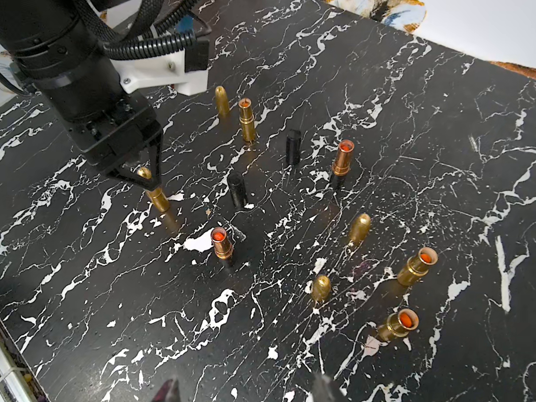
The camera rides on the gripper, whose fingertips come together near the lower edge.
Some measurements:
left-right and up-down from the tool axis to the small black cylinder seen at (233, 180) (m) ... left: 0.02 / down: 0.03
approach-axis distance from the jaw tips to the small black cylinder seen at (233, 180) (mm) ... 279
